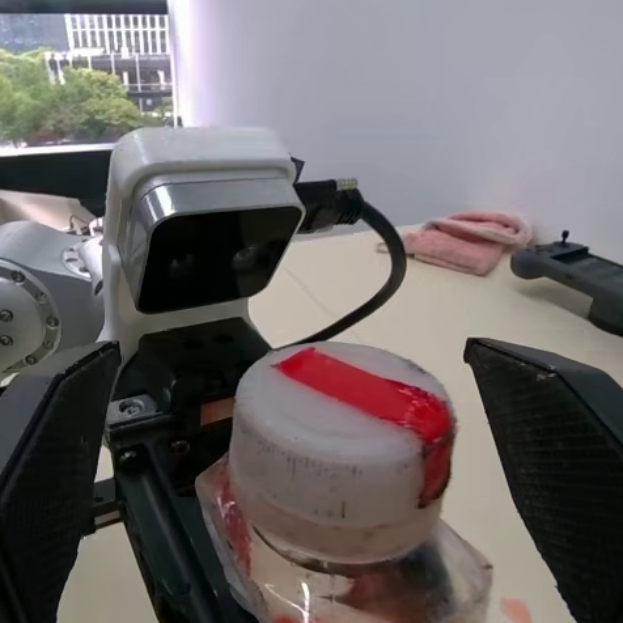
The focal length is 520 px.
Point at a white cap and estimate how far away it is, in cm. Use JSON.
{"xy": [331, 475], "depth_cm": 8.1}
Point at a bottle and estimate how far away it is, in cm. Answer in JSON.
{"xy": [322, 499], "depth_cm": 8.1}
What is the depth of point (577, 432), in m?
0.07
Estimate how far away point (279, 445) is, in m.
0.08
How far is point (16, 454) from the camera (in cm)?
6.3
